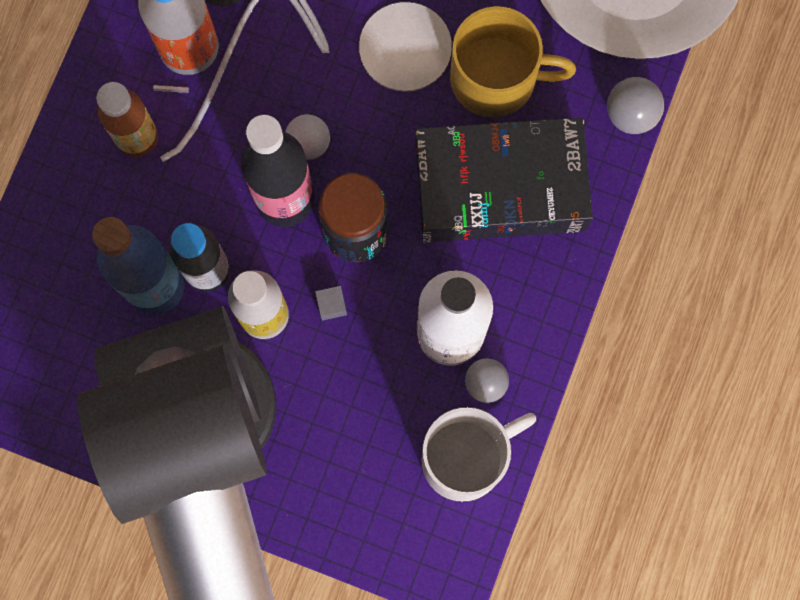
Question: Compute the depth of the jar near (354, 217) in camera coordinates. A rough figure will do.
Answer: 1.4 meters or so.

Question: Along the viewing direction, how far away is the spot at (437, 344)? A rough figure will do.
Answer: Its depth is about 1.4 meters.

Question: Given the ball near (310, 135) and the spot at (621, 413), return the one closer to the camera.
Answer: The ball near (310, 135) sits closer.

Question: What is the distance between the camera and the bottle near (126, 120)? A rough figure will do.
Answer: Somewhere near 1.4 meters.

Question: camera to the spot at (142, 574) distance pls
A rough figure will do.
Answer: Its depth is about 2.2 meters.

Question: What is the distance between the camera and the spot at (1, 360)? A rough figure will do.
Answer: Around 1.5 meters.

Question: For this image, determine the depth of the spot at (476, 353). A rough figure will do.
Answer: Roughly 1.5 meters.

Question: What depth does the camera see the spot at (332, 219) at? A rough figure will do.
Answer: The spot at (332, 219) sits about 1.4 meters away.

